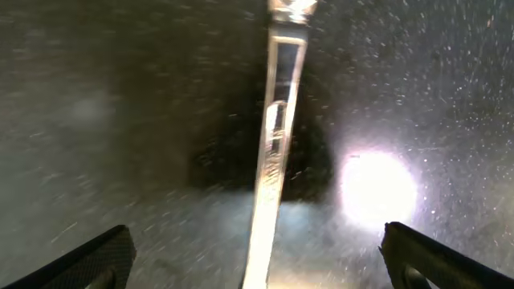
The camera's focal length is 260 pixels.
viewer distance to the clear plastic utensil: 11.7cm
